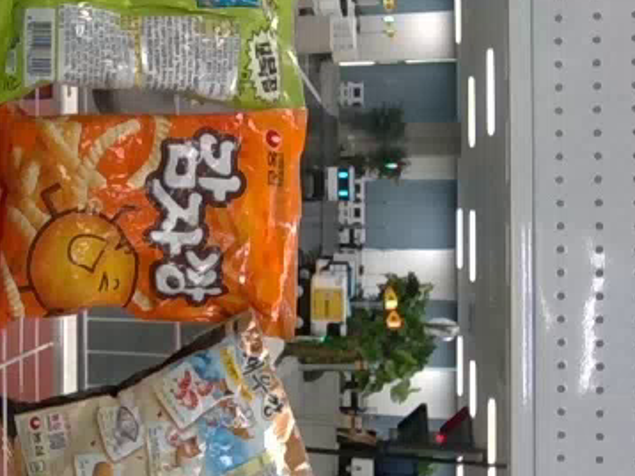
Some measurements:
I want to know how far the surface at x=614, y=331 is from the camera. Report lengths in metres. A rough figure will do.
0.51 metres.
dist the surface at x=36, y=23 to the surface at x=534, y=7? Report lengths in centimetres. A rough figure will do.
Somewhere around 34 centimetres.
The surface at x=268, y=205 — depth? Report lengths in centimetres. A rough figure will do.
Approximately 50 centimetres.
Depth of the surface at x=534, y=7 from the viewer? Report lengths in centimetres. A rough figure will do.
Somewhere near 50 centimetres.
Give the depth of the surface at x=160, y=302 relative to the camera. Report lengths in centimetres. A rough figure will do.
About 48 centimetres from the camera.
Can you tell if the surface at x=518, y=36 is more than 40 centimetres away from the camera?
yes
